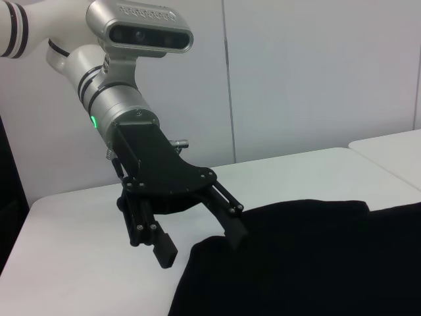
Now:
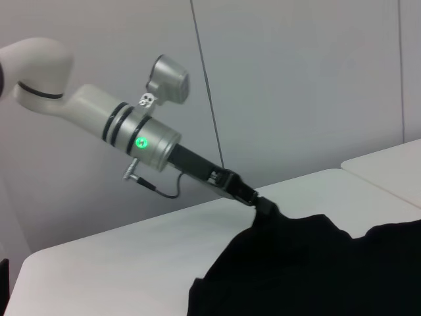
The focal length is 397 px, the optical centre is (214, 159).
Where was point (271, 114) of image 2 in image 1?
[286, 87]
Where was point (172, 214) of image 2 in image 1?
hidden
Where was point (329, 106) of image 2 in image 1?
[345, 86]
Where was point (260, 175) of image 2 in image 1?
[268, 147]
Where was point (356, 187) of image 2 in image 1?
[361, 166]
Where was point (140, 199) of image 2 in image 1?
hidden
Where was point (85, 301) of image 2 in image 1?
[92, 243]
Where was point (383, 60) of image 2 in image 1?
[404, 45]
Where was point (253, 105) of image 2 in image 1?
[269, 76]
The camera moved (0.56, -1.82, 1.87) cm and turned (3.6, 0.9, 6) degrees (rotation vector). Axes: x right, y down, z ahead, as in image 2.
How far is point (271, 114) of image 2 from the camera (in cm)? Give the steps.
Same point in image 1: (286, 87)
Lens distortion: small
With the camera's turn undone = (286, 87) rotated by (-3.6, -0.9, -6) degrees = (272, 106)
Parallax in y = 106 − 114 = -8 px, too small to triangulate
Depth ≈ 79.7 cm
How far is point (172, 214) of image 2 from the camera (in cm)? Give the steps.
Same point in image 1: hidden, so can't triangulate
Depth ≈ 73.3 cm
